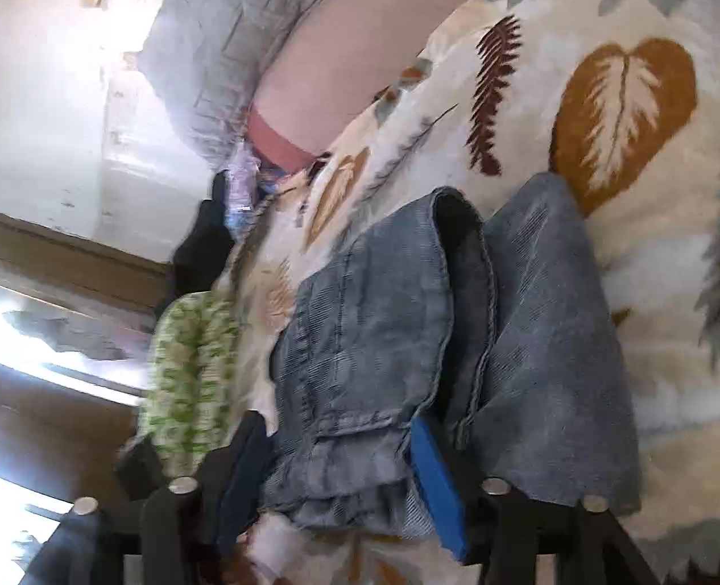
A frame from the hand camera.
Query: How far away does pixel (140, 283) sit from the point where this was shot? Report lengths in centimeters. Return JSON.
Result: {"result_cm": 116.1}
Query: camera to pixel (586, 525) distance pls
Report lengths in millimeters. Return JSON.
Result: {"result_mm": 52}
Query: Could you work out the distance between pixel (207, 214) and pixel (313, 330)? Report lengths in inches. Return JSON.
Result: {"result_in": 30.8}
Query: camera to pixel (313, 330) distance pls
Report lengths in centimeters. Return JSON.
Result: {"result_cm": 22.2}
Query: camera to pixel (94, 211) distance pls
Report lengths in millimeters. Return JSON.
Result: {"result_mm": 1059}
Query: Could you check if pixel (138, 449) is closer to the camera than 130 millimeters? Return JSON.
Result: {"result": false}
